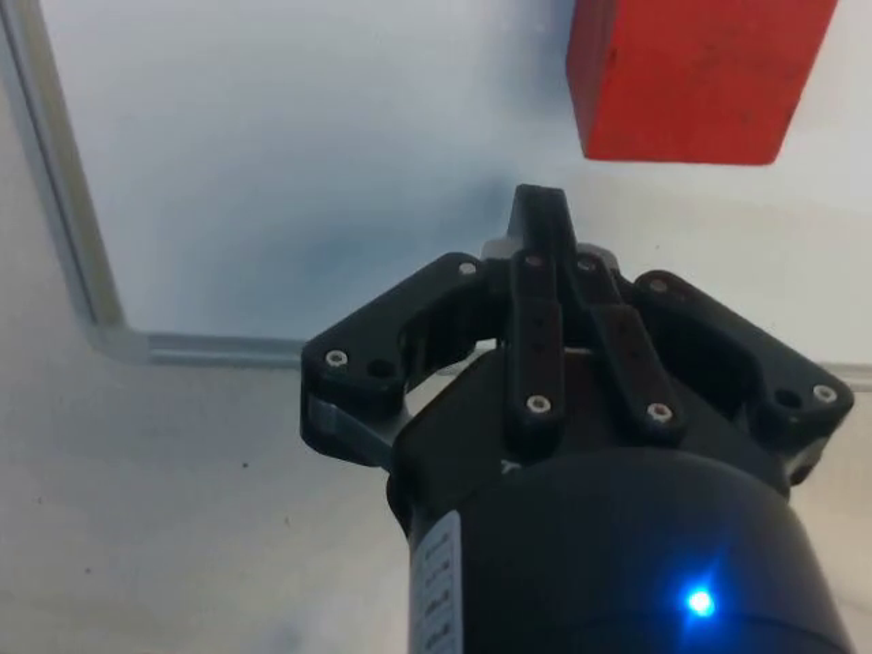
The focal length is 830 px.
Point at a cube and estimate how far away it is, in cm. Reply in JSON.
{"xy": [698, 76], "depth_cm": 19.6}
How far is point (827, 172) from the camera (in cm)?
28.0
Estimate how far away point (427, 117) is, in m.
0.265
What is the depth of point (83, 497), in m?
0.430
